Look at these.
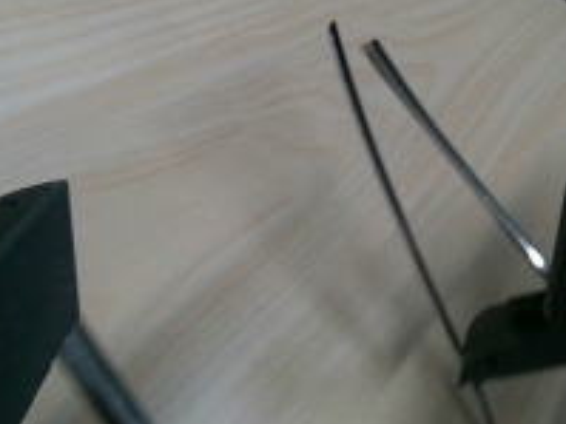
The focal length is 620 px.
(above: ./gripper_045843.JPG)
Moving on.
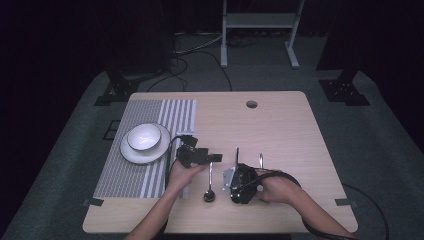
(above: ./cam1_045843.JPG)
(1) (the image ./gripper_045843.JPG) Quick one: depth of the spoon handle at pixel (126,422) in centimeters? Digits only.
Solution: 13.9
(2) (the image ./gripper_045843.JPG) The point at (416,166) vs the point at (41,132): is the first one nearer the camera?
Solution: Nope.
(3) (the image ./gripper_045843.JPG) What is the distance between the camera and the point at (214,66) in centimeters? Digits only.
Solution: 20.7
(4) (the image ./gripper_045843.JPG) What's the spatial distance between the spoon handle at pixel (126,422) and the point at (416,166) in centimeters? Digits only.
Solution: 15.2
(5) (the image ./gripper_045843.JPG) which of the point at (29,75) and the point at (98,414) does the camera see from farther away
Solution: point at (29,75)
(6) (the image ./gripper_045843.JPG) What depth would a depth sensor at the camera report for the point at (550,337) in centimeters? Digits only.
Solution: 15.5
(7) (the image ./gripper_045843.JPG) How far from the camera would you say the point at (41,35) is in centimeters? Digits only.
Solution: 17.3
